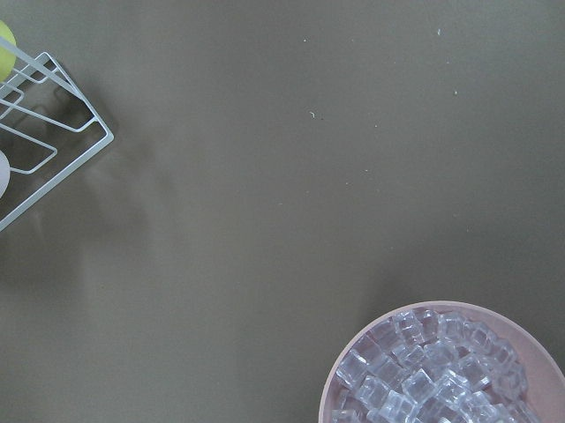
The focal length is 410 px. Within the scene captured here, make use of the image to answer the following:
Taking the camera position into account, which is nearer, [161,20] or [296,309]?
[296,309]

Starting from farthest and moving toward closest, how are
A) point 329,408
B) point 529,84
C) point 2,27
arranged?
point 529,84 → point 2,27 → point 329,408

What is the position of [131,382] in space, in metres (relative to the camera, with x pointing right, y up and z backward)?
(-0.160, -0.179, -0.433)

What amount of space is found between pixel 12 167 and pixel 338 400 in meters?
0.41

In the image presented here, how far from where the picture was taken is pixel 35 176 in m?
0.46

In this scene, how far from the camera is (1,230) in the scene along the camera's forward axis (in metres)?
0.46

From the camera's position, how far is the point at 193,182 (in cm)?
45.2

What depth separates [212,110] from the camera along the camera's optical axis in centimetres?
45.9

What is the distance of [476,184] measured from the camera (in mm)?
429

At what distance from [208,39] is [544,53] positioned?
0.37 metres

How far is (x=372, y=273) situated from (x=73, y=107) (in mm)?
380

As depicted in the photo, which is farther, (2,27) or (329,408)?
(2,27)

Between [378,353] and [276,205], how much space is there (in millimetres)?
180

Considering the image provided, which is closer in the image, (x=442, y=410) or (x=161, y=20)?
(x=442, y=410)

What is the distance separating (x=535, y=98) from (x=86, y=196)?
1.634 ft

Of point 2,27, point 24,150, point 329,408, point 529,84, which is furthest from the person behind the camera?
point 24,150

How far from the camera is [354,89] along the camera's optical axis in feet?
1.48

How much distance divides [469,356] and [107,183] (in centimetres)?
40.4

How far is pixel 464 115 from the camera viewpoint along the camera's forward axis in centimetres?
43.7

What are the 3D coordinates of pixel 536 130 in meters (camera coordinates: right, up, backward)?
(0.266, 0.087, -0.430)

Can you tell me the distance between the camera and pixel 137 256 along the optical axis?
0.45 meters

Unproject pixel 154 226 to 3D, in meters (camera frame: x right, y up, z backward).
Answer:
(-0.141, -0.013, -0.450)

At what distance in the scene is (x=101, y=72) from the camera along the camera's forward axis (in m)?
0.47
